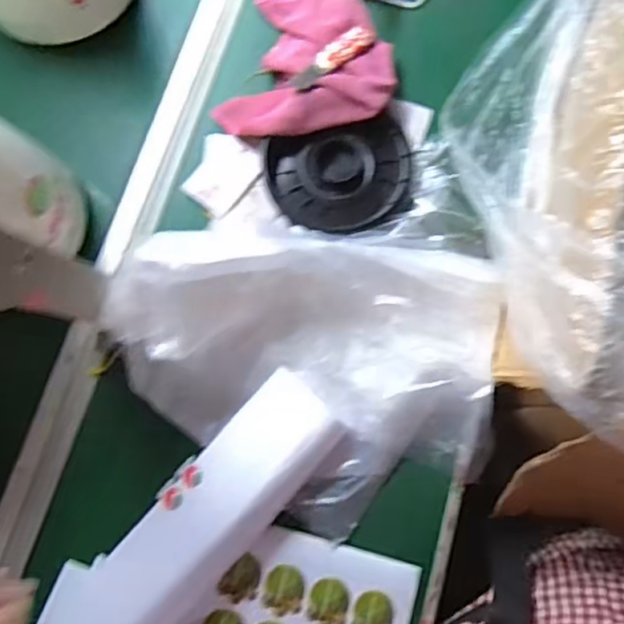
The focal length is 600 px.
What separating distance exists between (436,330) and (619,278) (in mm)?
197

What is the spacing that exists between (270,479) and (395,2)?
1.602ft

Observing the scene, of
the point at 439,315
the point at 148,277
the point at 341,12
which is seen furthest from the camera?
the point at 341,12

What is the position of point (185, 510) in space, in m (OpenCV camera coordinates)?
(-0.099, 0.156, 0.530)

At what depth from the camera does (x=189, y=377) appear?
1.804 ft

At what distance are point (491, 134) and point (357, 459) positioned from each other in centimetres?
32.7

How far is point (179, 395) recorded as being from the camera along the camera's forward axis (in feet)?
1.80

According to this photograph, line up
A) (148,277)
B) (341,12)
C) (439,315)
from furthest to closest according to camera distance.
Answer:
(341,12) > (439,315) > (148,277)

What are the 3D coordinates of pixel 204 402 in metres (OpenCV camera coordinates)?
(-0.090, 0.073, 0.551)

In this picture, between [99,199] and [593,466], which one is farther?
[99,199]

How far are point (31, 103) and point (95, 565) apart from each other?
449 mm

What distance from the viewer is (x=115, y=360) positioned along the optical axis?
1.867 feet

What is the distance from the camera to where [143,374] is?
0.55 meters

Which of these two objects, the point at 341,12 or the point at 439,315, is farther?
the point at 341,12

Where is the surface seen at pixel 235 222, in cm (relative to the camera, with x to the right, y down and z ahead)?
(-7.0, -8.8, 56.8)

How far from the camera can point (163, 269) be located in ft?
1.57

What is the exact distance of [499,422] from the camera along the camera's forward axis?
22.11 inches

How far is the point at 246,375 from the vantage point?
21.93 inches

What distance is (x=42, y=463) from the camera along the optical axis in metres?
0.56

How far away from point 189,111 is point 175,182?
0.07m

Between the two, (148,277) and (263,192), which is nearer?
(148,277)

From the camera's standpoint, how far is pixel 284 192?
0.57m

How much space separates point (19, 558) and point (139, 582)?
106 millimetres
